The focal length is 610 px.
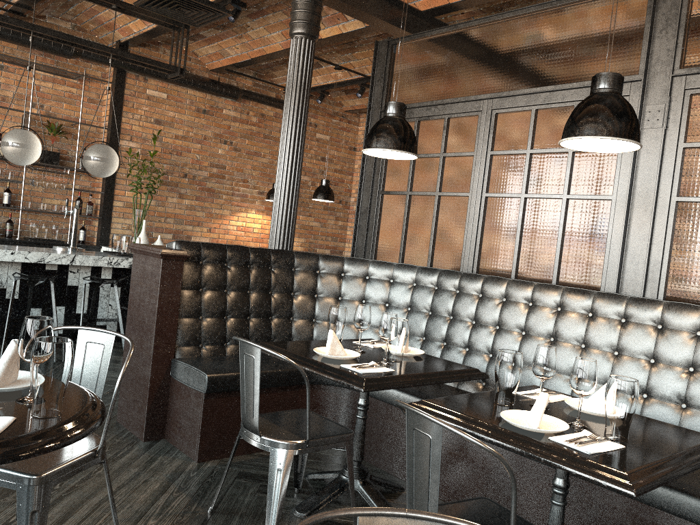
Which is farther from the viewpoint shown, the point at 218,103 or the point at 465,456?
the point at 218,103

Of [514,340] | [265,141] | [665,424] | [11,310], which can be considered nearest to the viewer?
[665,424]

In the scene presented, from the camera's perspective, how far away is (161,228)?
8322 mm

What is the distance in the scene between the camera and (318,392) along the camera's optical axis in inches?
152

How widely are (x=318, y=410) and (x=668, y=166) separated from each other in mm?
2531

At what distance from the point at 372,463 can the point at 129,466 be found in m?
1.38

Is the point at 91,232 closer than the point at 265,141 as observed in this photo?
Yes

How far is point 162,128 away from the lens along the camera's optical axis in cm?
818

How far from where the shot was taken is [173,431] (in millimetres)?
3598

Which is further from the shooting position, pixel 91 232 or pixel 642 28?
pixel 91 232

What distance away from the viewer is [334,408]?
3.85 m

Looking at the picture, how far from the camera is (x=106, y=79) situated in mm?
7992

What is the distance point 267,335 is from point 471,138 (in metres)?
2.08

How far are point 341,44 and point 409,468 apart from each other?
21.3ft

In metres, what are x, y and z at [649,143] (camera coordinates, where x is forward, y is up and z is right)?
(3.54, 0.70, 1.74)

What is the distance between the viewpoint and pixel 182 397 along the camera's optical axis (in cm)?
354

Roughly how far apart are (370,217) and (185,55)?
9.69ft

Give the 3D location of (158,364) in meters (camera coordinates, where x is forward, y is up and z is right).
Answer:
(3.60, -0.60, -1.14)

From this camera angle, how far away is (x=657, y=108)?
351 cm

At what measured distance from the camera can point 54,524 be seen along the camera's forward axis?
2.54m

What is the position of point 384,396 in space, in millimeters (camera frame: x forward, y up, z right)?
(3567, -786, 203)

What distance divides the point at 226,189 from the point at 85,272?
321cm

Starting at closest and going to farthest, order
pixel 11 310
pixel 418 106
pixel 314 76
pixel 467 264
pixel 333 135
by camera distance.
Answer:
pixel 467 264 < pixel 418 106 < pixel 11 310 < pixel 314 76 < pixel 333 135
